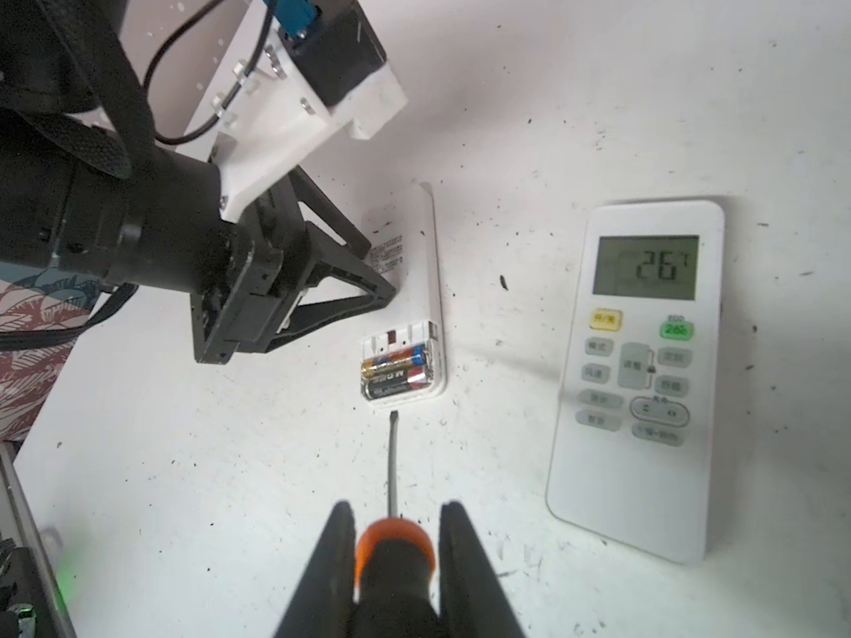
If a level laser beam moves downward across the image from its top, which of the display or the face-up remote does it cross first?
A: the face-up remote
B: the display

B

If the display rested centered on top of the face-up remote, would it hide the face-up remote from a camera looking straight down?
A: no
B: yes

A

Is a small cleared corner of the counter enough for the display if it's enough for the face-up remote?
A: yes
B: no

A

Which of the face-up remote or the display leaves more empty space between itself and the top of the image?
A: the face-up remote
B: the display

A

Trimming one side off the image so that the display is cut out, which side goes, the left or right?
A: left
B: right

B

